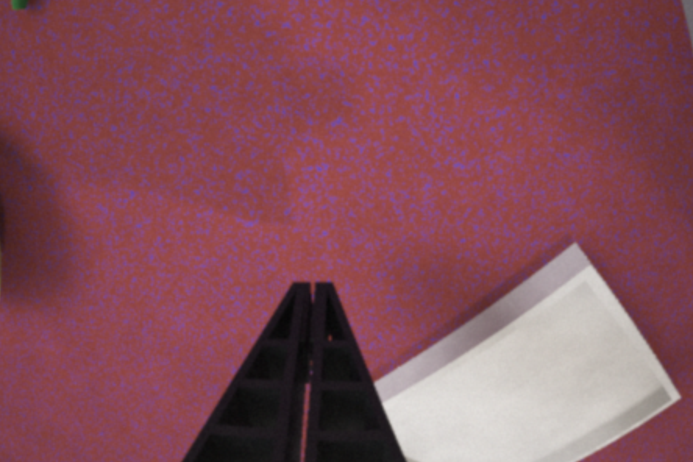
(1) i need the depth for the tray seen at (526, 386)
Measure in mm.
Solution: Approx. 197 mm
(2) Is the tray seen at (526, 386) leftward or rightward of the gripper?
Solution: Right
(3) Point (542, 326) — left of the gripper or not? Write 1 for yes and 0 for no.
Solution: 0
